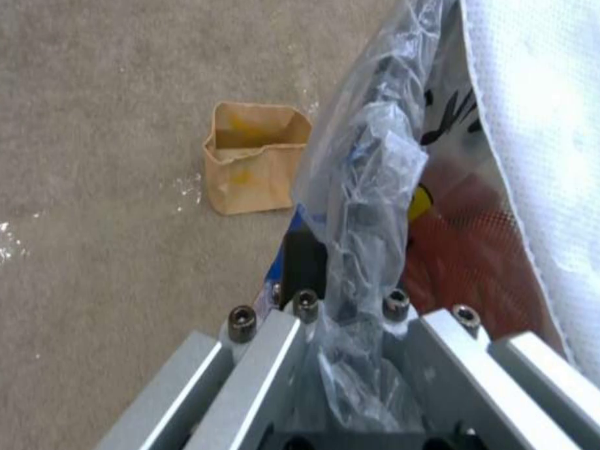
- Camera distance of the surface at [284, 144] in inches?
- 19.4 inches.
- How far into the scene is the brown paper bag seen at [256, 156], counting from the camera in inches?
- 18.7 inches.
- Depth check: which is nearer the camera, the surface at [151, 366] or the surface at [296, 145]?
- The surface at [151, 366].
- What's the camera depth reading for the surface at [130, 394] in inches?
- 14.3 inches.
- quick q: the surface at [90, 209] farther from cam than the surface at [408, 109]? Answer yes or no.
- Yes.
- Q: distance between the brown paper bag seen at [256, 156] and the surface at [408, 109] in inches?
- 14.9 inches.
